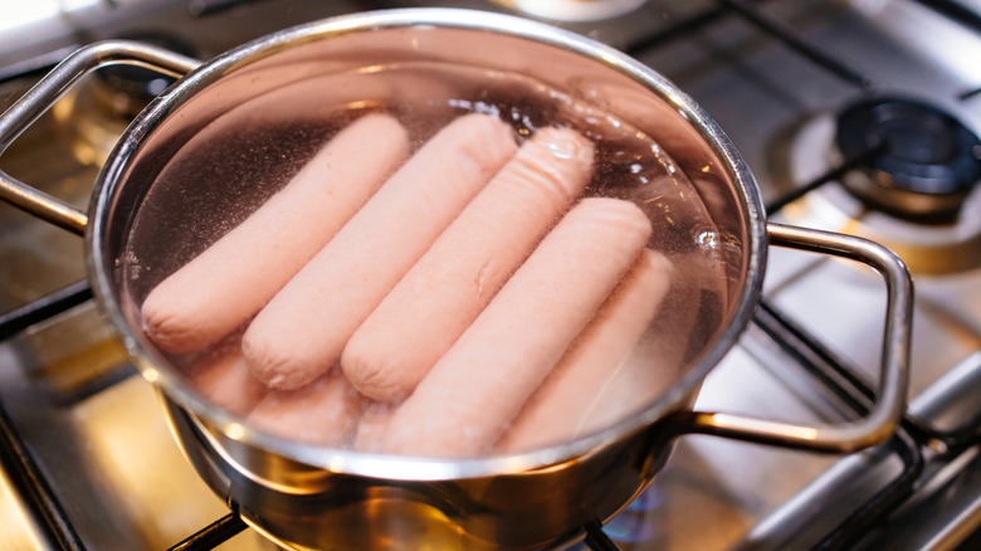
est. distance the pink sausage at pixel <374, 253> to the pot handle at pixel <891, 359>:
164 mm
depth to the pink sausage at pixel <374, 253>:
377 mm
sensor-to-pot handle at pixel <891, 359> distance:
328 mm
the spot at <664, 305> depth estimate:
390 mm
distance camera to the spot at <434, 349>:
363 mm
depth at the spot at <296, 160>:
418 mm
